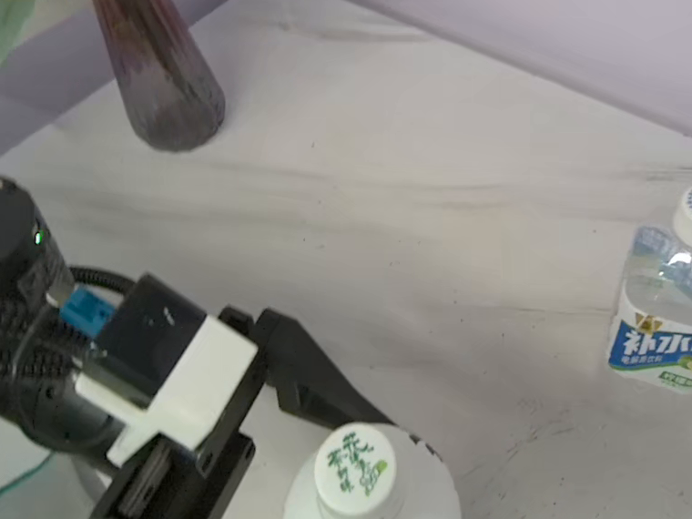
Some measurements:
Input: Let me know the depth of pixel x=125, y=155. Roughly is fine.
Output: The camera is 70 cm from pixel x=125, y=155.
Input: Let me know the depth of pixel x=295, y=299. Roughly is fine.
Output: The camera is 55 cm from pixel x=295, y=299.
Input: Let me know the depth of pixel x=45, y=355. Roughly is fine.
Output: The camera is 25 cm from pixel x=45, y=355.
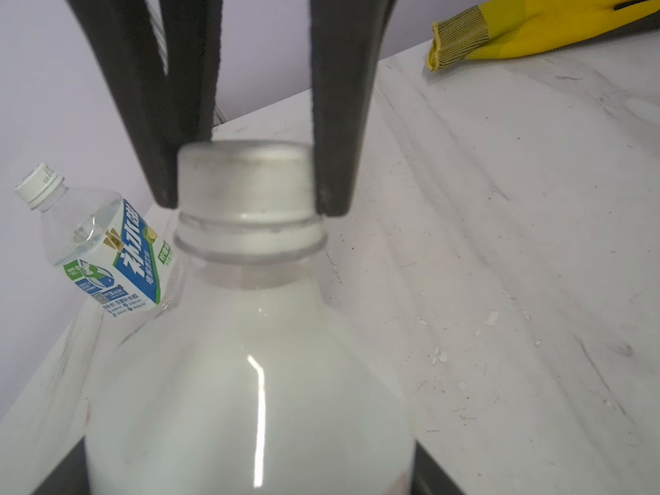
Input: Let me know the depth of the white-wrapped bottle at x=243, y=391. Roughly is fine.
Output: The camera is 6 cm from the white-wrapped bottle at x=243, y=391.
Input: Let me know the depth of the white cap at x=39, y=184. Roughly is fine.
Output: The camera is 23 cm from the white cap at x=39, y=184.
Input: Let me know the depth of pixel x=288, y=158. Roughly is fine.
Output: The camera is 7 cm from pixel x=288, y=158.
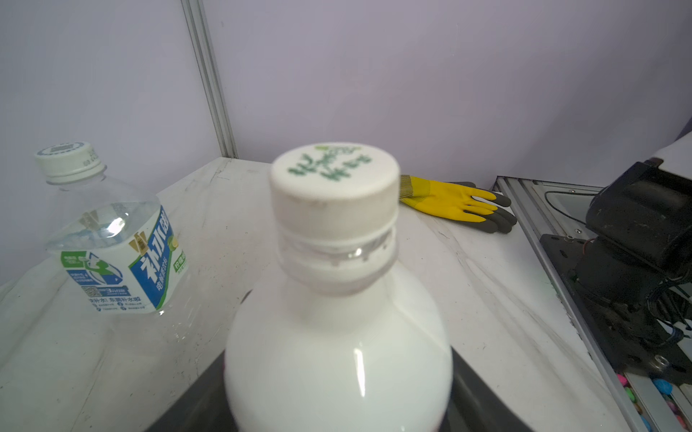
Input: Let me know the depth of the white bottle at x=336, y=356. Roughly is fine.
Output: The camera is 6 cm from the white bottle at x=336, y=356.
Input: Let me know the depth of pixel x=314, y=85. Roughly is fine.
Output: The camera is 58 cm from pixel x=314, y=85.
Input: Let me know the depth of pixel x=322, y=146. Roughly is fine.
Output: The camera is 6 cm from pixel x=322, y=146.
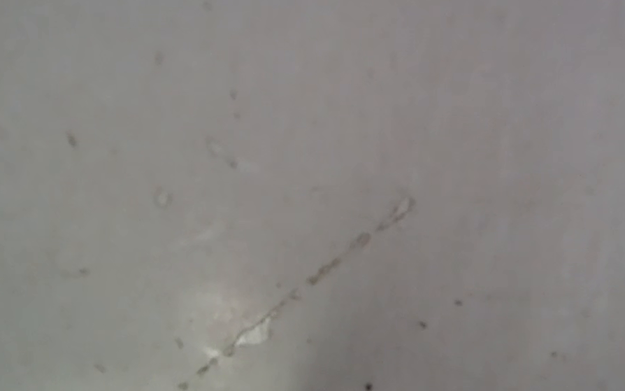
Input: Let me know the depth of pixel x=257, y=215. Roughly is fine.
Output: The camera is 8 cm from pixel x=257, y=215.
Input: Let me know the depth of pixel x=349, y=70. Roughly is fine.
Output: The camera is 7 cm from pixel x=349, y=70.
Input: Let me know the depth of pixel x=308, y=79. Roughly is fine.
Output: The camera is 7 cm from pixel x=308, y=79.
